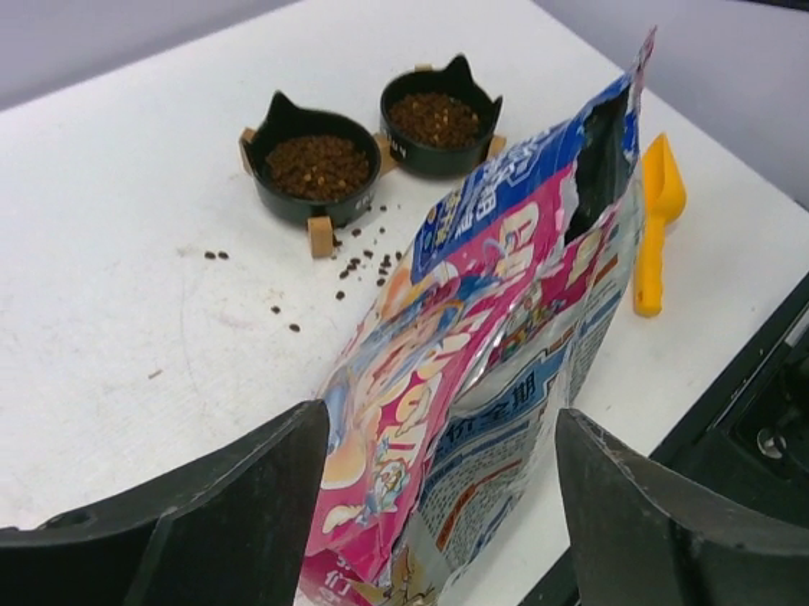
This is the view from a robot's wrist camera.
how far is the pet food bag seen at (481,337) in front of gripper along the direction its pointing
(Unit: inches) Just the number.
2.4
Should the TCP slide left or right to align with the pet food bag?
right
